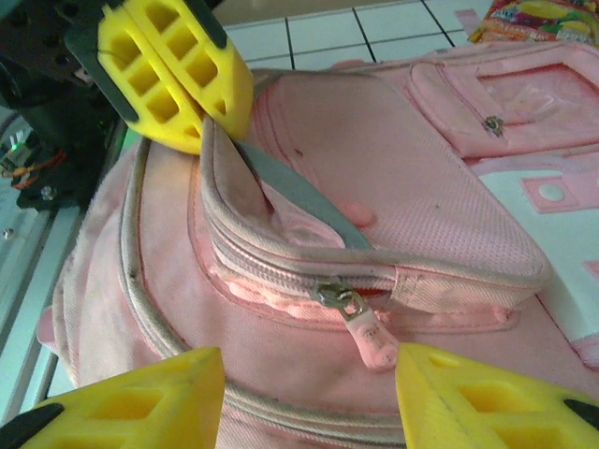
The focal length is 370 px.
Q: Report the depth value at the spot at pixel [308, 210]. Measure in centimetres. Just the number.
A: 12.4
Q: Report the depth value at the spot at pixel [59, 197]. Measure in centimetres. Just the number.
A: 34.9
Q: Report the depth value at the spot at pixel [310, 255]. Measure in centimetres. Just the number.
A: 10.5
